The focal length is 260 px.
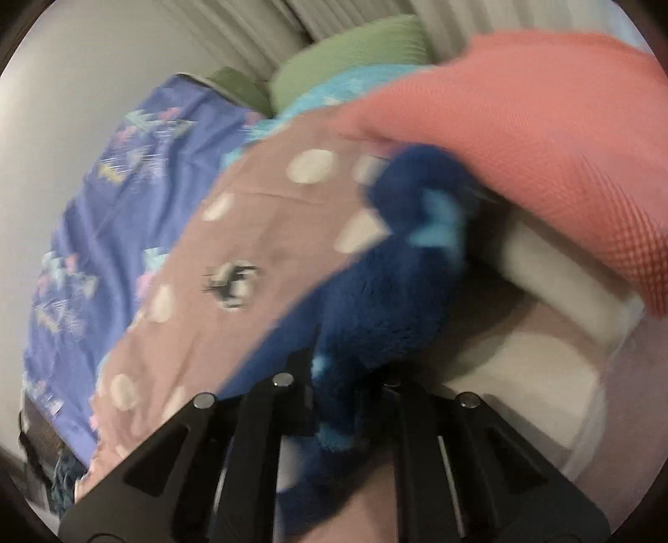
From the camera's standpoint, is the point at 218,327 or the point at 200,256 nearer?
the point at 218,327

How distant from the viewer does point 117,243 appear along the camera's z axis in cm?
58.0

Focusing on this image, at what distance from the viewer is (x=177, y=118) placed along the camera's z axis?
2.063ft

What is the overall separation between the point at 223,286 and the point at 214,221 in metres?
0.142

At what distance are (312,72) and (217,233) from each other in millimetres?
538

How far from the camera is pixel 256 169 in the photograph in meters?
0.404

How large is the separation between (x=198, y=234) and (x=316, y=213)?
0.243m

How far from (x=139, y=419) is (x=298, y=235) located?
425mm

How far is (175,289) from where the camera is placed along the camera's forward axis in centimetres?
37.1

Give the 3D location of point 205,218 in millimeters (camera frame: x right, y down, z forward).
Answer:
(-241, -86, 431)

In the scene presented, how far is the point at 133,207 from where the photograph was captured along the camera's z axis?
601mm

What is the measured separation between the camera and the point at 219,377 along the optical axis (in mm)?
223

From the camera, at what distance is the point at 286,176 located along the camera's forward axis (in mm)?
369

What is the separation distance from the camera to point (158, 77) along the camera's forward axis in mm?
650

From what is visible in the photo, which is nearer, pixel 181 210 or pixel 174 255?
pixel 174 255

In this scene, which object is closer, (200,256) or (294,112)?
(200,256)

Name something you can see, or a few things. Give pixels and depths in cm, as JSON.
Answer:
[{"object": "green pillow", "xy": [355, 54], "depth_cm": 46.3}]

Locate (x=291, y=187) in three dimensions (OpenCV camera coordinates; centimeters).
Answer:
(-6.3, -11.1, 35.6)
